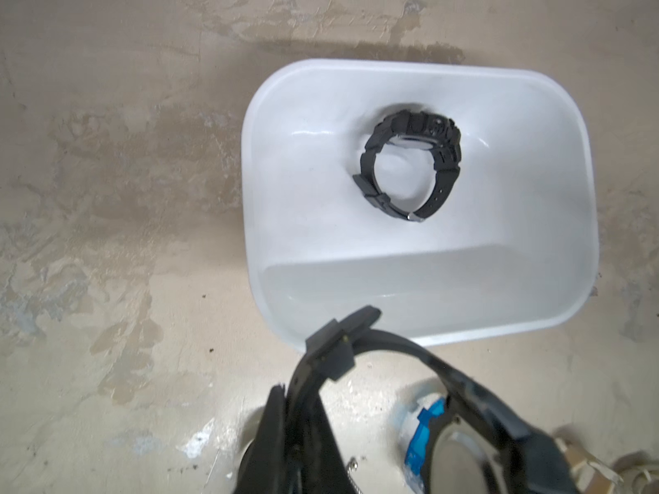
What depth does the camera see the surface at (414,391) at? 24.8 centimeters
Who is nearer to the camera, the surface at (362,311) or the surface at (198,342)? the surface at (362,311)
quick q: the surface at (574,247) under 9.4 centimeters from the cam? no
Which sits further from the lens, the surface at (613,392) or the surface at (450,155)? the surface at (613,392)
Distance, the surface at (414,391) to the surface at (362,311)? 19.5 centimeters
